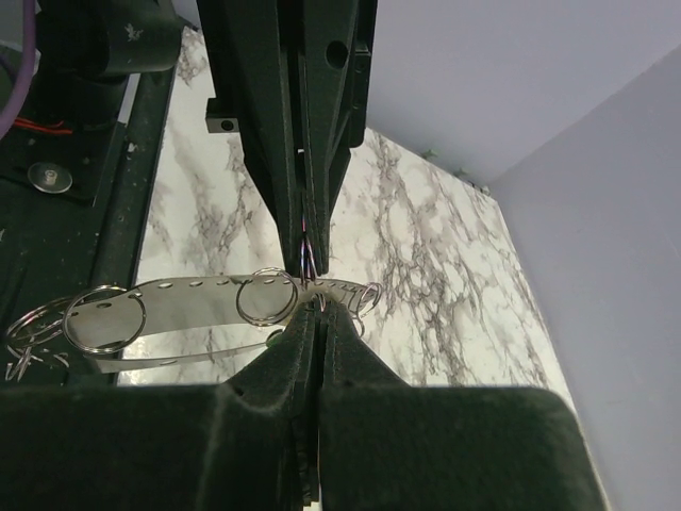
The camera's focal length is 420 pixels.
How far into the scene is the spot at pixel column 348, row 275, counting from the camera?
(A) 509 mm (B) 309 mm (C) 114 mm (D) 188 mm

(A) 509 mm

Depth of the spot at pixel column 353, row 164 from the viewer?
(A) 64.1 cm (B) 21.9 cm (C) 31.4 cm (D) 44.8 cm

(A) 64.1 cm

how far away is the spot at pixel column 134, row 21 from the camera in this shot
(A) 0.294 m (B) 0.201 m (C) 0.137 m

(A) 0.294 m

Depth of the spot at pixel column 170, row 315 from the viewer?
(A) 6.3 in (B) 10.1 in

(A) 6.3 in

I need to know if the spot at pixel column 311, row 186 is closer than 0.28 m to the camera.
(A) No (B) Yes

(B) Yes

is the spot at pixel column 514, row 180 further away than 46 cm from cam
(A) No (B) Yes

(B) Yes

